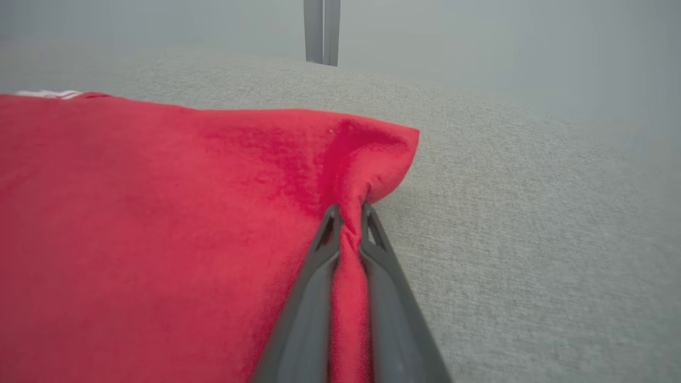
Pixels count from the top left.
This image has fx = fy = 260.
**Question:** Who's farther from the camera here, the spot at pixel (534, 328) or the spot at pixel (565, 203)?
**Answer:** the spot at pixel (565, 203)

**Question:** I'd like the distance from the camera to the spot at pixel (542, 34). (Unit: millimetres) A rough figure will do.
**Answer:** approx. 460 mm

**Question:** What is the distance between the camera and the spot at pixel (350, 80)? (Unit: millimetres) A rough figure will do.
**Answer:** approx. 270 mm

**Question:** what is distance of the spot at pixel (589, 84) to the camera
(Unit: millimetres) A rough figure will do.
**Answer:** approx. 496 mm

